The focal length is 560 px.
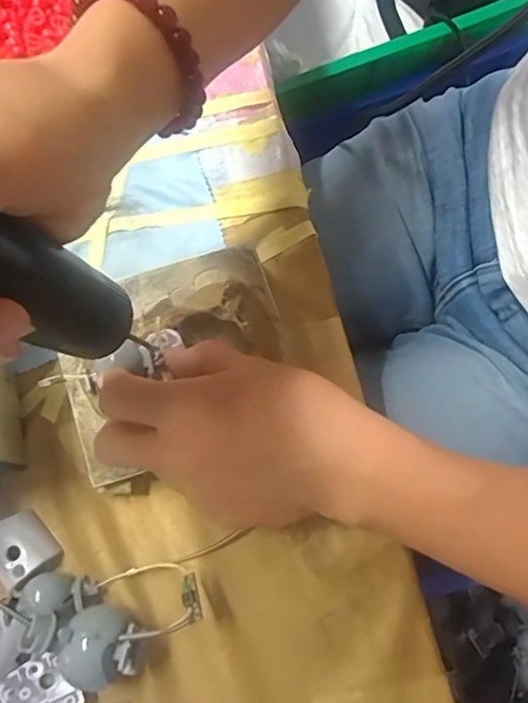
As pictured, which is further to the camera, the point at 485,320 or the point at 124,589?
the point at 485,320

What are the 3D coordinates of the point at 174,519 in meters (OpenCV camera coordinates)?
(-0.046, 0.090, 0.301)

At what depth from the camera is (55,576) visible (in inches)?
11.50

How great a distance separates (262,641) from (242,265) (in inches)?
7.75

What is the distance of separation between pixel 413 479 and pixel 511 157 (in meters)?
0.23

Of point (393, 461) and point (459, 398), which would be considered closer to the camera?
point (393, 461)

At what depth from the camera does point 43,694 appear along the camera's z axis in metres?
0.28

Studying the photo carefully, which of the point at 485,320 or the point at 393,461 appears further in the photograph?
the point at 485,320

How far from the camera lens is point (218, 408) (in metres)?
0.23

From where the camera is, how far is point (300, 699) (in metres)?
0.28

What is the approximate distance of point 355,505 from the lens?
0.735ft

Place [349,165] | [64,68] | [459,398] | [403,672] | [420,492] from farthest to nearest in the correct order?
[349,165] > [459,398] > [403,672] > [420,492] > [64,68]

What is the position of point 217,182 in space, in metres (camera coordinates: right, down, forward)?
(-0.026, -0.101, 0.345)

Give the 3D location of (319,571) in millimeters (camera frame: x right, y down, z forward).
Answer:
(30, 116, 293)

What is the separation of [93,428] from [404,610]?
0.619 feet

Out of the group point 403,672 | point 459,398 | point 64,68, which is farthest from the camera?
point 459,398

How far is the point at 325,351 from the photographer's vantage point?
12.60 inches

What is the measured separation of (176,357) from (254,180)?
0.430 ft

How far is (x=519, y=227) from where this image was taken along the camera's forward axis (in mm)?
327

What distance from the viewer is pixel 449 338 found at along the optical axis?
0.40m

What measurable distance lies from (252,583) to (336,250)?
217 millimetres

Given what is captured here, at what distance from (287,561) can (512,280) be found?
0.21m

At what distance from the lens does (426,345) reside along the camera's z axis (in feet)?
1.33
